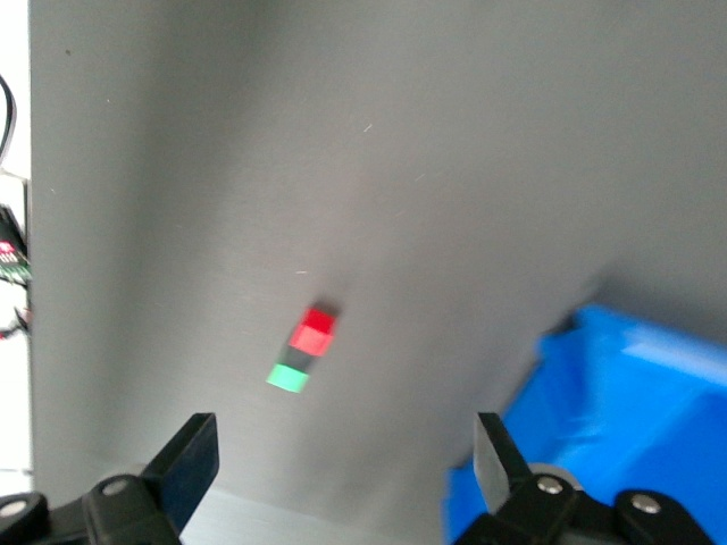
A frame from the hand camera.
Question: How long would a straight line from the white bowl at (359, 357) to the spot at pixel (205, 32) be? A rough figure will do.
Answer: Not in this picture

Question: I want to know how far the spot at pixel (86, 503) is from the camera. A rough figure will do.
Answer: About 101mm

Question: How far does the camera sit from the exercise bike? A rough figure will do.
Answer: No exercise bike visible

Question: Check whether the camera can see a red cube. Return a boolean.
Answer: True

